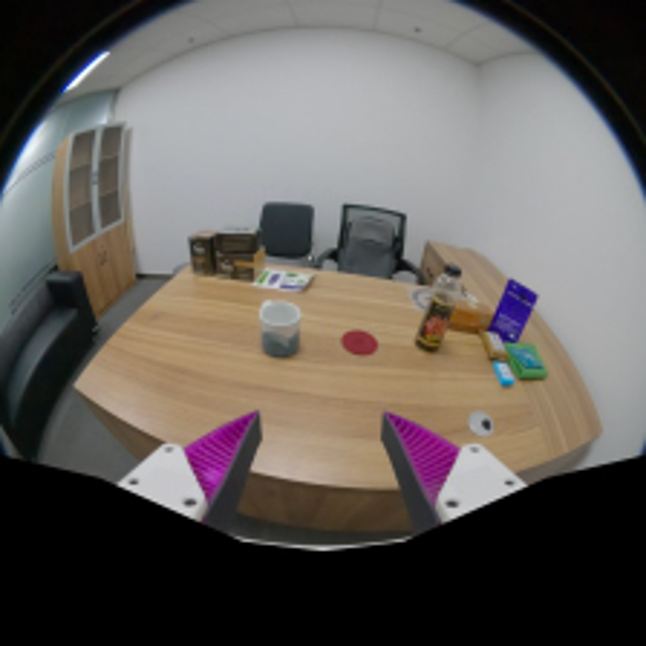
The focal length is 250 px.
### Where along the depth axis is the point at 439,428, counting from the camera? I need it in inches. A rough figure will do. Leave out the unit.
17

### How far are the big wooden table at 203,370 and the dark brown bottle at 434,324 from each other? I need it in inches. A rough figure will do. Leave out the unit.
21

### Distance of the dark brown bottle at 434,324 from the lens? I need it in inches. A rough figure will do. Leave out the unit.
22

### What's the depth of the round red coaster at 361,341 in this frame? I need it in inches. A rough figure will do. Leave out the unit.
24

### Please tell me whether the big wooden table at 203,370 or the purple box at 514,310 is farther from the camera.
purple box

### How far back from the lens is the point at 431,157? I need it in inches. A rough figure will do. Leave out the unit.
58

### Please estimate how far the round red coaster at 361,341 lies from the purple box at 514,310. I need it in inches. A rough figure will do. Leave out the unit.
20

### Tell me the distance from the viewpoint to the point at 134,310. I need it in inches. A rough figure will do. Leave out the unit.
71

